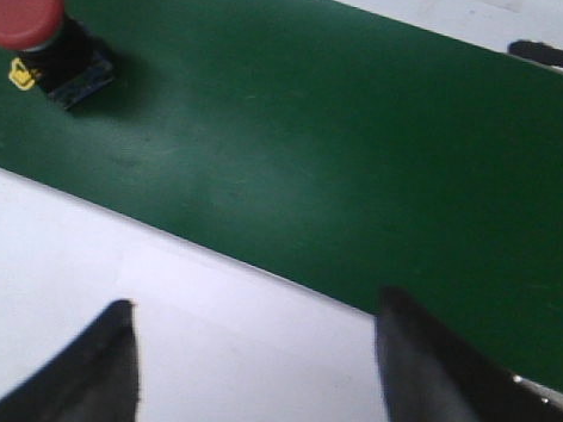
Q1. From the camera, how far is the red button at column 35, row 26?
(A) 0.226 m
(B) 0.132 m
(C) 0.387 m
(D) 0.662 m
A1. (A)

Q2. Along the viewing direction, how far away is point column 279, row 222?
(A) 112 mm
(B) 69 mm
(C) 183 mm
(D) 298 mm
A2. (D)

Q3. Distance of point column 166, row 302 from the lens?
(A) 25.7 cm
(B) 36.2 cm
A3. (B)

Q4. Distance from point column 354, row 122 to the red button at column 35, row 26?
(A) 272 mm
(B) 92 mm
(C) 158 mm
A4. (C)

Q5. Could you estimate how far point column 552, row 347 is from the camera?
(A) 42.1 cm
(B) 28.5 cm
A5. (B)

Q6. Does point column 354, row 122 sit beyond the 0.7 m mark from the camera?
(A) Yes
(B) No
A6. (B)

